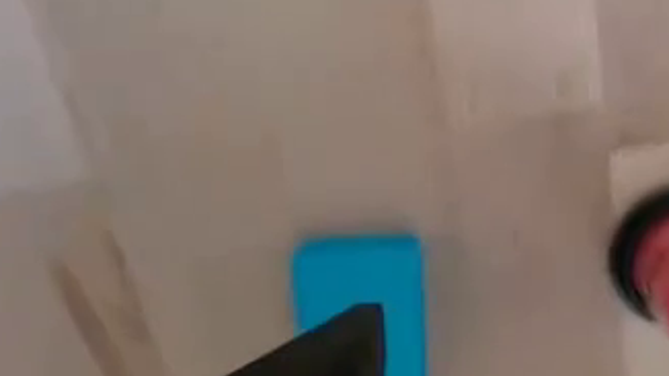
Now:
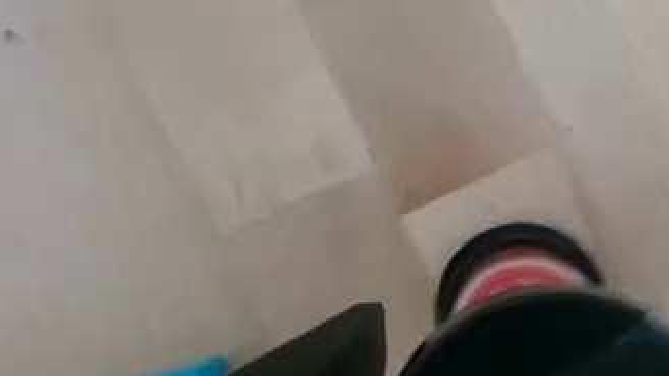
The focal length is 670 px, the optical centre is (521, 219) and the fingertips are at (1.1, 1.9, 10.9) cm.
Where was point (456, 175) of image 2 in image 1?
[663, 127]
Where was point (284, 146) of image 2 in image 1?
[530, 70]
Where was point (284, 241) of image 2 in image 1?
[503, 150]
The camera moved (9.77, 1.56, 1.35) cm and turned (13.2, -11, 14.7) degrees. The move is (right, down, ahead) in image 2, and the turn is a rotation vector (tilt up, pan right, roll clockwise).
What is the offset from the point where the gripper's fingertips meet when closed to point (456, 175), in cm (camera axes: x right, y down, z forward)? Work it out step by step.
In image 1: (663, 127)
Lens distortion: small
With the camera's turn undone = (663, 127) rotated by (-13.2, 11, -14.7) degrees = (791, 228)
Shift in x = 791 − 456 = 335 px
Pixels from centre = 791 − 521 = 270 px
Depth = (focal length × move right − pixels from centre × move ahead) ÷ shift = (670 × 9.77 − 270 × 1.35) ÷ 335 = (6545.9 − 364.5) ÷ 335 = 6181.4 ÷ 335 = 18.5 cm
Right of the camera = (x − centre x) × depth ÷ focal length = (456 − 521) × 18.5 ÷ 670 = -1.8 cm
Down from the camera = (y − centre y) × depth ÷ focal length = (175 − 219) × 18.5 ÷ 670 = -1.2 cm
Offset = (right, down, depth) − fingertips = (-1.8, -1.2, 18.5) − (1.1, 1.9, 10.9) = (-2.9, -3.1, 7.6) cm
Between the fingers? no
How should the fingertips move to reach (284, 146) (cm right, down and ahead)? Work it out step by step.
In image 1: (530, 70)
Lens distortion: small
With the camera's turn undone = (530, 70) rotated by (-13.2, 11, -14.7) degrees = (639, 210)
Shift in x = 639 − 284 = 355 px
Pixels from centre = 639 − 521 = 118 px
Depth = (focal length × move right − pixels from centre × move ahead) ÷ shift = (670 × 9.77 − 118 × 1.35) ÷ 355 = (6545.9 − 159.3) ÷ 355 = 6386.6 ÷ 355 = 18.0 cm
Right of the camera = (x − centre x) × depth ÷ focal length = (284 − 521) × 18.0 ÷ 670 = -6.4 cm
Down from the camera = (y − centre y) × depth ÷ focal length = (146 − 219) × 18.0 ÷ 670 = -2.0 cm
Offset = (right, down, depth) − fingertips = (-6.4, -2.0, 18.0) − (1.1, 1.9, 10.9) = (-7.5, -3.9, 7.1) cm
Between the fingers? no
